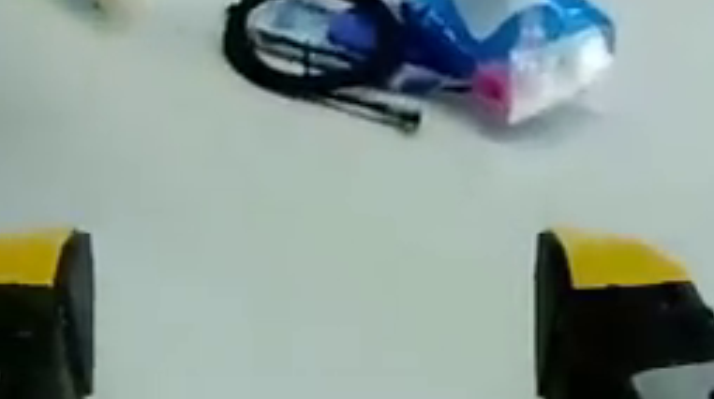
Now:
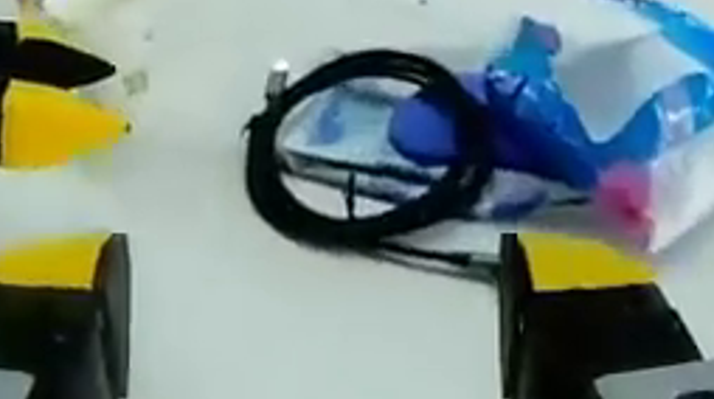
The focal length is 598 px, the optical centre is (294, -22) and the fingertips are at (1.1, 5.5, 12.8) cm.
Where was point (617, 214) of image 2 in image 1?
[486, 95]
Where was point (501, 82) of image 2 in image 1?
[413, 4]
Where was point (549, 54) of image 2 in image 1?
out of view
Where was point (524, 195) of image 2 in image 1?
[423, 79]
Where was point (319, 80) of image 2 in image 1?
out of view
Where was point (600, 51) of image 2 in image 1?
out of view
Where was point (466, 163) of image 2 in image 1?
[383, 55]
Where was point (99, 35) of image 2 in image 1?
out of view
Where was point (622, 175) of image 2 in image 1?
[492, 67]
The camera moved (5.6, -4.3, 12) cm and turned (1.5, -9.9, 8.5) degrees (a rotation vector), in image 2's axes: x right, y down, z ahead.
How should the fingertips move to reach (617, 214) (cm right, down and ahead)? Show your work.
Match in image 1: (486, 95)
Lens distortion: too large to triangulate
Depth by eye ≈ 21.9 cm
Right of the camera ≈ 14.1 cm
Down from the camera ≈ 10.4 cm
From the fingertips = (right, down, depth) - fingertips = (14.1, 10.4, 21.9) - (1.1, 5.5, 12.8) = (13.0, 4.9, 9.1) cm
Would closing now pinch that exact spot? no
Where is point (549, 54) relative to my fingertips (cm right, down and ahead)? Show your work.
Match in image 1: out of view, so can't triangulate
Depth by eye ≈ 26.9 cm
Right of the camera ≈ 12.3 cm
Down from the camera ≈ 3.7 cm
From the fingertips = (right, down, depth) - fingertips = (12.3, 3.7, 26.9) - (1.1, 5.5, 12.8) = (11.2, -1.8, 14.1) cm
Would closing now pinch that exact spot? no
